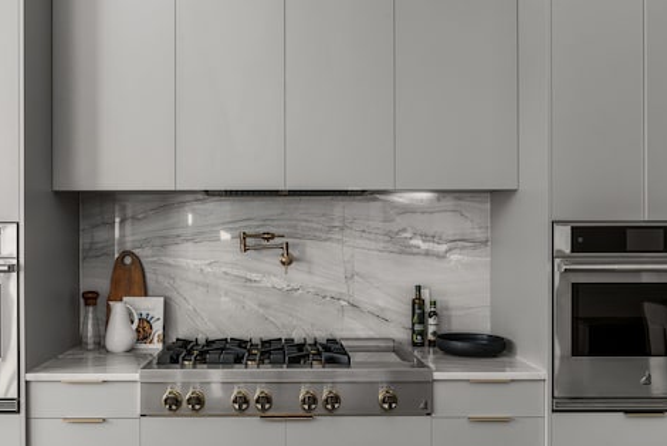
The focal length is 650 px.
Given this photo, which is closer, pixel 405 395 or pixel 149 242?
pixel 405 395

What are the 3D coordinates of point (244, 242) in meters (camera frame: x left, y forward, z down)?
(0.40, 2.91, 0.09)

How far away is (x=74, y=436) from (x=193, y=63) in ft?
4.83

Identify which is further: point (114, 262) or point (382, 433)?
point (114, 262)

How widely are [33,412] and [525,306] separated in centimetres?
190

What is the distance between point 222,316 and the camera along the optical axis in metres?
2.93

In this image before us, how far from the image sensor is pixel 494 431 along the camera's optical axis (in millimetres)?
2401

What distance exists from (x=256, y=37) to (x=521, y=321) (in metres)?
1.54

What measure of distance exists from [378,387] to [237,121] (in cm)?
115

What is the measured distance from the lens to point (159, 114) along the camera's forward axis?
2516mm

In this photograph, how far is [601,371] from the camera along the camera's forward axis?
7.94ft

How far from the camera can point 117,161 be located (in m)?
2.51

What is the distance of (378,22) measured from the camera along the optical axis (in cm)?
258

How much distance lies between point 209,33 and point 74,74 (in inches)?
22.0

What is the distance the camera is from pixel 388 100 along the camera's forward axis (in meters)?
2.59

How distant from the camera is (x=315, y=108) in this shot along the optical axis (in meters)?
2.56

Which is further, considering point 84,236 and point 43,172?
point 84,236

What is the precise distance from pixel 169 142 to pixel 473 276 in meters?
1.49

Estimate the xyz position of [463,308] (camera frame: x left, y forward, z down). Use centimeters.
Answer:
(-59, 302, 39)

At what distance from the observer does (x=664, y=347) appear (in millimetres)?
2443

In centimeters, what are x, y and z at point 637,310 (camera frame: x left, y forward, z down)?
(-110, 244, 32)
